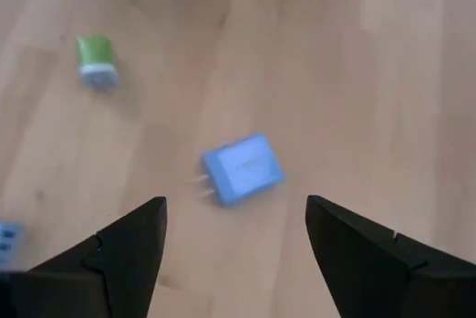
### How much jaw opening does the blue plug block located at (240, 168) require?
5.8 cm

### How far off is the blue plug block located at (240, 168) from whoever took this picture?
23.5 cm

